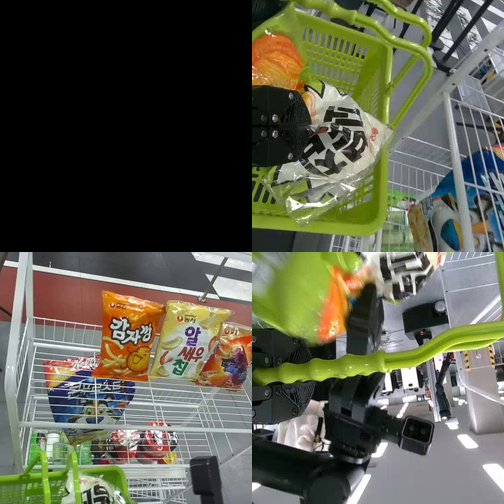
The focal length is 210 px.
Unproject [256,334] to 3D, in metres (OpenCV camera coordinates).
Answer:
(-0.077, -0.028, 0.133)

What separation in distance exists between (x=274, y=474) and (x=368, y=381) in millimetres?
208

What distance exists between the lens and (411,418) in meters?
0.28

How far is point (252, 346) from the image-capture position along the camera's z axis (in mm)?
129

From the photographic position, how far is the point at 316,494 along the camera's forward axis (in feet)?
0.95

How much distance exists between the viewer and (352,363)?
0.438 feet

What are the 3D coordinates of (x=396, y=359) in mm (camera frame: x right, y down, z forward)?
(12, -12, 137)

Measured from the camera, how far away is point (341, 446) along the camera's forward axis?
11.15 inches

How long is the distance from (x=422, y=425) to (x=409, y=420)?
18mm

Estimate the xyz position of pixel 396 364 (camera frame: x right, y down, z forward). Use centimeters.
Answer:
(1.3, -0.9, 13.8)

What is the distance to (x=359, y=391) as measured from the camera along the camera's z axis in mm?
259

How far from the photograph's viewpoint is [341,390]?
0.850 ft

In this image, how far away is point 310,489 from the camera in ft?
0.96

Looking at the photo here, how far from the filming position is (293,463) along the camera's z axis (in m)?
0.32
